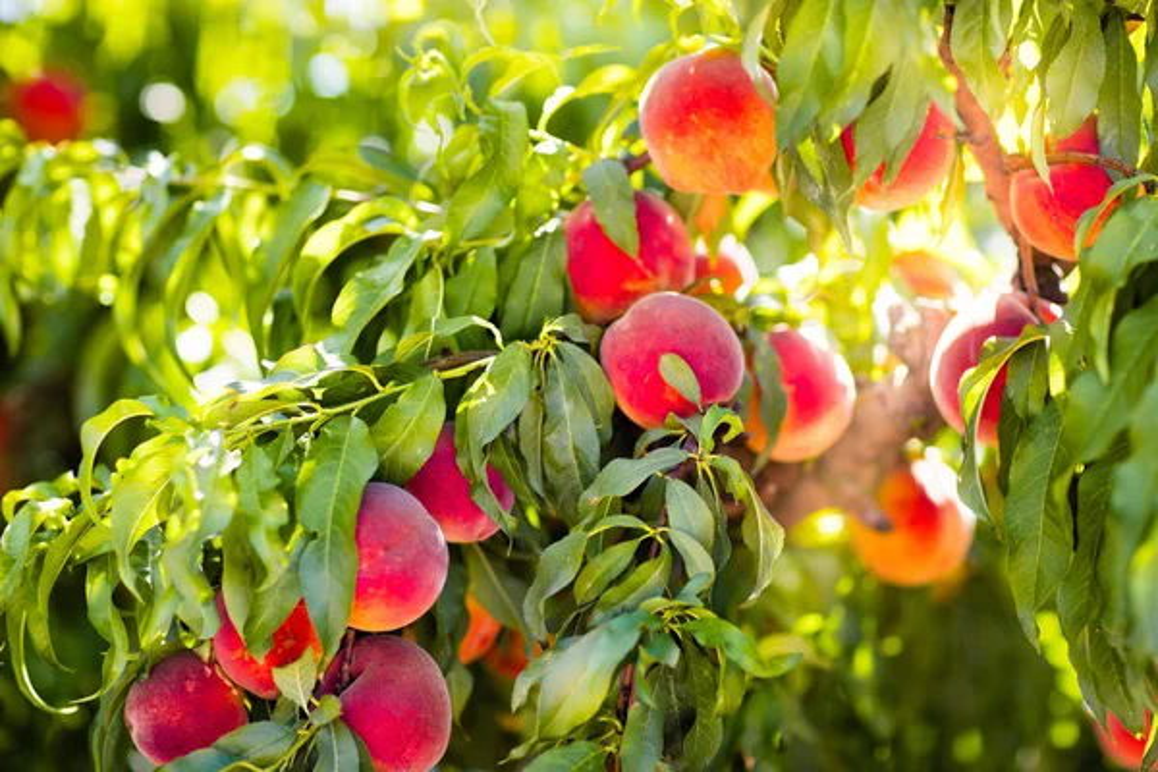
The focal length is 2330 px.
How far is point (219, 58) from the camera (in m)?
1.781
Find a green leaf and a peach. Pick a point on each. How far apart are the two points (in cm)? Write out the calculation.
Green leaf: pixel (1037, 520), depth ~ 102.8 cm
Peach: pixel (967, 358), depth ~ 118.9 cm
Offset across the image ~ 7.3 cm
Depth offset = 118.9 - 102.8 = 16.1 cm
Distance = sqrt(offset across the image**2 + depth offset**2) = sqrt(7.3**2 + 16.1**2) = 17.7 cm
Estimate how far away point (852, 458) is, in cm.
135.8
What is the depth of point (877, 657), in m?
1.565
